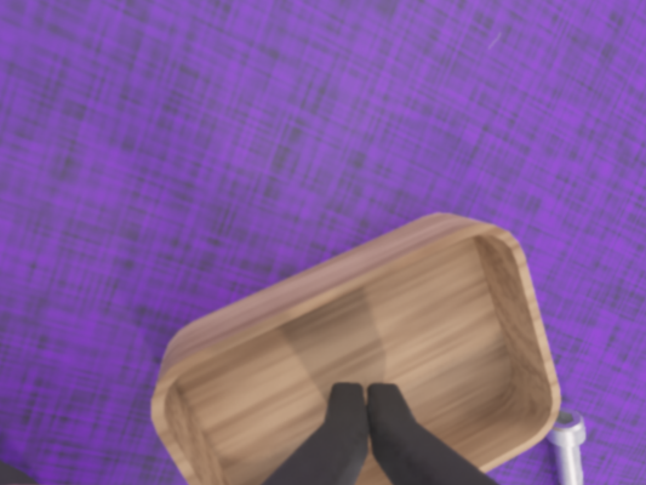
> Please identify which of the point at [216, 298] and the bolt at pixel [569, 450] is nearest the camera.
The point at [216, 298] is the nearer one.
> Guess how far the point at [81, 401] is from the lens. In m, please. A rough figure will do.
0.12 m from the camera.
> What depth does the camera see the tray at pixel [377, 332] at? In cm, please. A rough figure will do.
Close to 13 cm.
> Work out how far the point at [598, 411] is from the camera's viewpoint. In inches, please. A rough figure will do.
Estimated at 6 in.
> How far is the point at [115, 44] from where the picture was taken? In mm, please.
It's 104 mm away.
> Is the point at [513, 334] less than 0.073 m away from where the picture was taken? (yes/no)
No.
